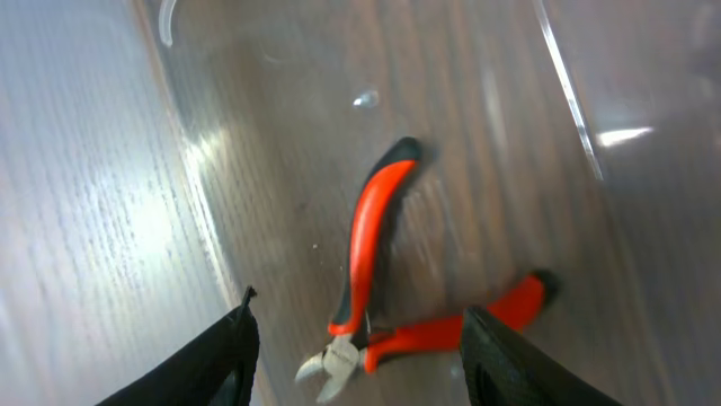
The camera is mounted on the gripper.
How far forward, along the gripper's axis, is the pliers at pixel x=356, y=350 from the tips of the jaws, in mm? Around 38 millimetres
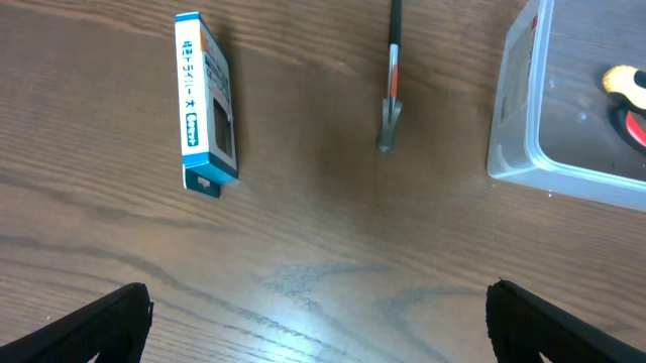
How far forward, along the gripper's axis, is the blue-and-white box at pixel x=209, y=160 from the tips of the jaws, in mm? Around 160 millimetres
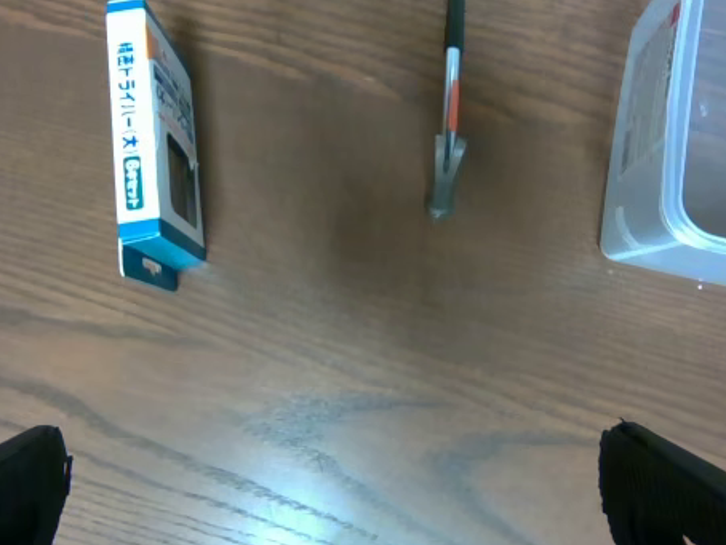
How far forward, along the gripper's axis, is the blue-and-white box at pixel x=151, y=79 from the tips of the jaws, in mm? Around 209 millimetres
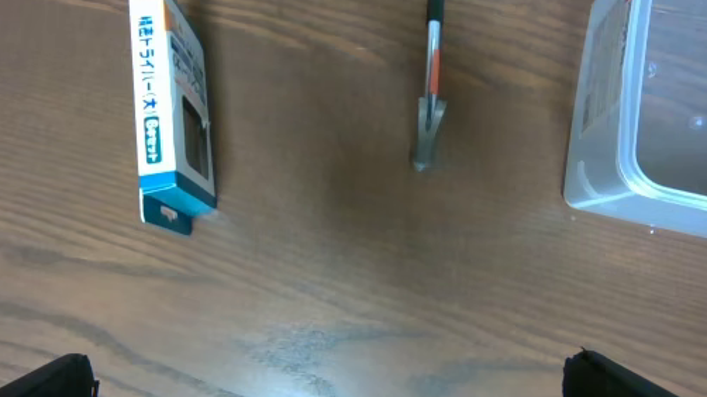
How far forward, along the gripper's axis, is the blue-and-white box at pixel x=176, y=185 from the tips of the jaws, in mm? Around 160 millimetres
